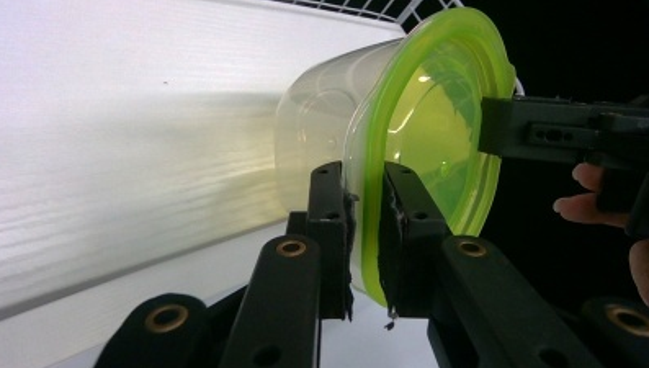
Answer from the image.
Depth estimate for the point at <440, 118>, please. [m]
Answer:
about 0.159 meters
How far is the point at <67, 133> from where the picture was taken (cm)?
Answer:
about 17.1 centimeters
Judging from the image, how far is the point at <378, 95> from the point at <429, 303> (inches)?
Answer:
about 2.2 inches
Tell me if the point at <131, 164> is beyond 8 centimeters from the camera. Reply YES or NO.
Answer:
YES
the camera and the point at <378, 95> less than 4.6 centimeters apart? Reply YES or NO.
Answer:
NO
